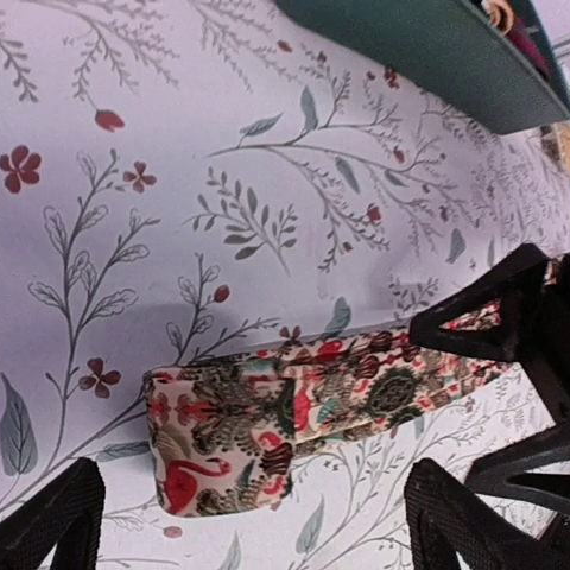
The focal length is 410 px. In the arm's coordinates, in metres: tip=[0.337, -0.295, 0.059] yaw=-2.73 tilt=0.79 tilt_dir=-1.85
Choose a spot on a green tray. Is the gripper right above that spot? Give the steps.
Green tray: at (443, 44)
Where the gripper would land: (215, 461)
Offset right in the picture ≈ 0.141 m
Offset up in the picture ≈ 0.207 m
Picture right, in the arm's axes = (cos(yaw), sin(yaw)) = (cos(-2.73), sin(-2.73)) = (-0.916, -0.400)
Picture up, in the arm's axes = (-sin(yaw), cos(yaw)) = (0.400, -0.916)
Move = offset right × picture right + offset up × picture up = 0.141 × (-0.916, -0.400) + 0.207 × (0.400, -0.916) = (-0.046, -0.246) m
New position = tip + move = (0.337, -0.295) + (-0.046, -0.246) = (0.291, -0.541) m
Distance to move = √((-0.046)² + (-0.246)²) = 0.250 m
Lined up (within 0.02 m)? 0.250 ≥ 0.02, so no
